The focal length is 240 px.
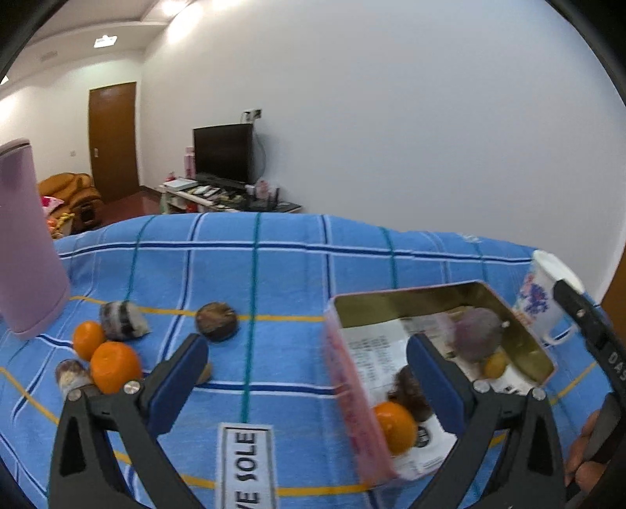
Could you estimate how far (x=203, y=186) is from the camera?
1830mm

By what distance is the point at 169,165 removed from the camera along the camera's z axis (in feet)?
8.22

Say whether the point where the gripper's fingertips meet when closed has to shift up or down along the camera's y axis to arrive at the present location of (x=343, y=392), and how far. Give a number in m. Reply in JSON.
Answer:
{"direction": "down", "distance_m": 0.052}

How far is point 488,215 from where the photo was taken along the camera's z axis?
88.5 cm

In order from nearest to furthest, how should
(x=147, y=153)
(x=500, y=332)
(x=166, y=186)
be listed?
(x=500, y=332), (x=166, y=186), (x=147, y=153)

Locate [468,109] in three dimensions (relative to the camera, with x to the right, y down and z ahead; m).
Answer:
(0.750, -0.733, 0.733)

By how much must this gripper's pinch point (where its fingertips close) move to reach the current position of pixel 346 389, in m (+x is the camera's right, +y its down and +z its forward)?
(0.027, 0.045, 0.012)

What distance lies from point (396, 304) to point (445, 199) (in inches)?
41.67

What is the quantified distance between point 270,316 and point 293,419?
108 mm

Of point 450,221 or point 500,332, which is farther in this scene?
point 450,221

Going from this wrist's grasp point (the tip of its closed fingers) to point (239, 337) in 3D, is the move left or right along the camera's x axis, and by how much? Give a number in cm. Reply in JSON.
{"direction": "left", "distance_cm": 6.1}

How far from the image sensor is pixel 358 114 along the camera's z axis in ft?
3.54

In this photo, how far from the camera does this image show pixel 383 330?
0.730 feet

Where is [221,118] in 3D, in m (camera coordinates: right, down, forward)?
(-0.733, -1.286, 1.673)

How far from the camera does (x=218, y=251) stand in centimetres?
25.3

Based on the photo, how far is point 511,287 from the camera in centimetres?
27.0

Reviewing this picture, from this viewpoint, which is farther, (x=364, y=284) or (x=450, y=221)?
(x=450, y=221)

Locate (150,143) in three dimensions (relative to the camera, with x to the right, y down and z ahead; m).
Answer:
(-2.388, -1.893, 2.711)

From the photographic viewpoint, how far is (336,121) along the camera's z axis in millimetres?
1171

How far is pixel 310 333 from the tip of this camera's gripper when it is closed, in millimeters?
92

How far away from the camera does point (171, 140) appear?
2295mm

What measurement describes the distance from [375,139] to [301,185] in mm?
581

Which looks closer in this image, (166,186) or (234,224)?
(234,224)

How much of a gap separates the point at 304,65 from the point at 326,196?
2.916 feet

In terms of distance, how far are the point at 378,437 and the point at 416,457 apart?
2.47 inches

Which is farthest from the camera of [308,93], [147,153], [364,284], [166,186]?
[147,153]

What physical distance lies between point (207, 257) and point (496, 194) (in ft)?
3.94
